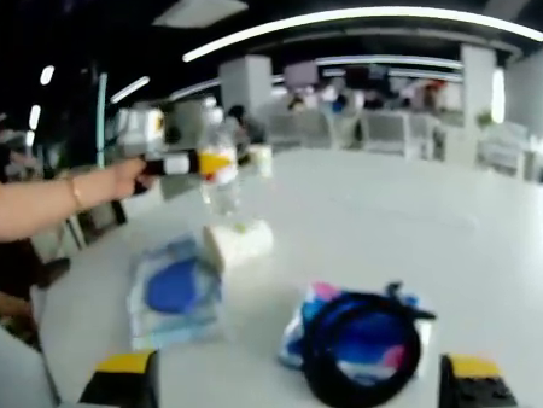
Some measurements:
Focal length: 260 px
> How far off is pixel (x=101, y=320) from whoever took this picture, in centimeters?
roughly 26.8 centimeters
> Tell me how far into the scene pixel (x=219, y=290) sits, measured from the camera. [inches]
roughly 11.7 inches
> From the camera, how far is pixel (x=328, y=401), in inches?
roughly 6.0 inches
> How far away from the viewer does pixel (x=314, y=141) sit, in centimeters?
roughly 261.9 centimeters
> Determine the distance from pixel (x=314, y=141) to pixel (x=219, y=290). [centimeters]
roughly 249.4 centimeters
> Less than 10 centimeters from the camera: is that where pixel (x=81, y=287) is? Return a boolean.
false
